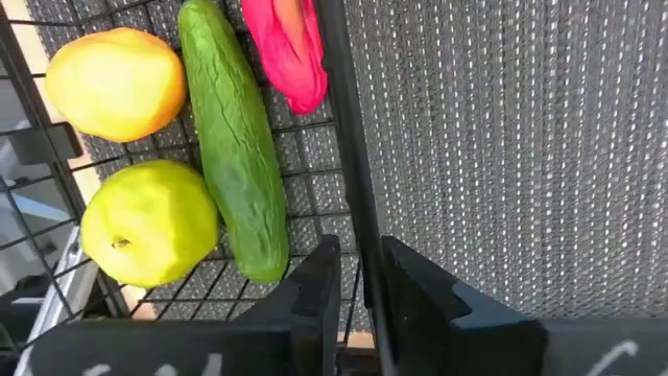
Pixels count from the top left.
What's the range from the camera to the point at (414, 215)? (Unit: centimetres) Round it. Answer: I'd say 20 centimetres.
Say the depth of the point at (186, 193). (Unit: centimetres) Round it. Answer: Close to 18 centimetres.
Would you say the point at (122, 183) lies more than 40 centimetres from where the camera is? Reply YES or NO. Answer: NO
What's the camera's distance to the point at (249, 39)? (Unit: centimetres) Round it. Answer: Maybe 19 centimetres.
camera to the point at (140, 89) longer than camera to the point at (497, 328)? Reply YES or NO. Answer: YES
